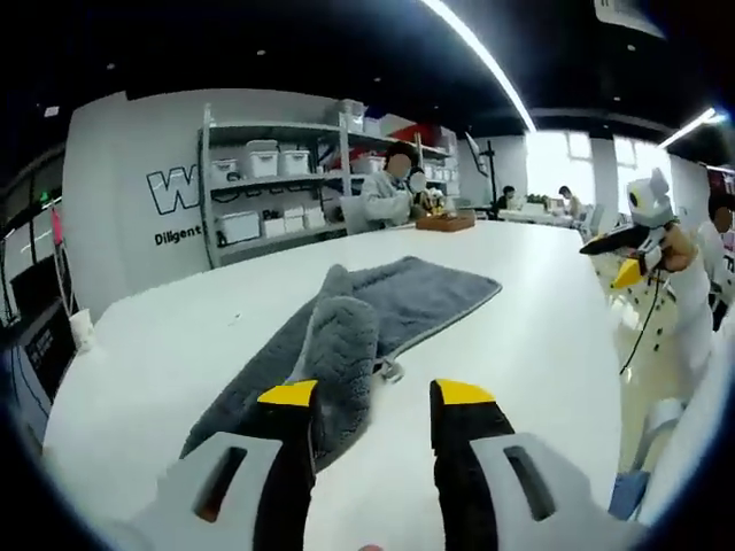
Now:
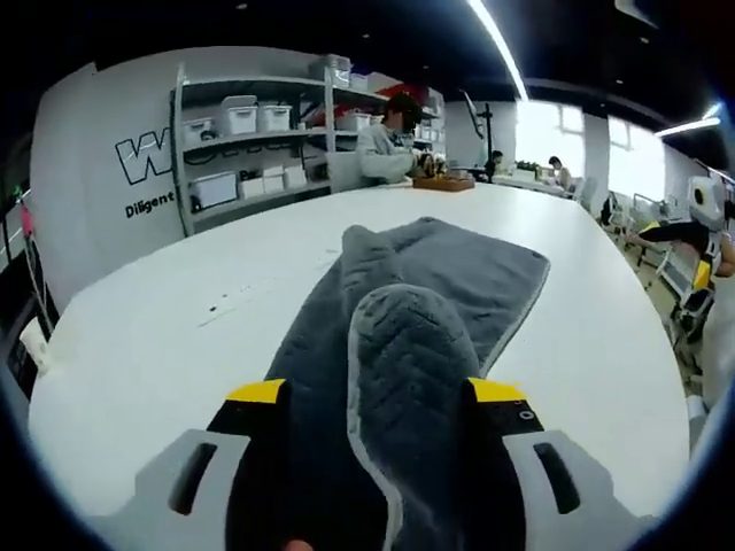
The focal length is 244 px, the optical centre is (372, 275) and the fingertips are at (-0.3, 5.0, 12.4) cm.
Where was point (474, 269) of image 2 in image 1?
[424, 293]
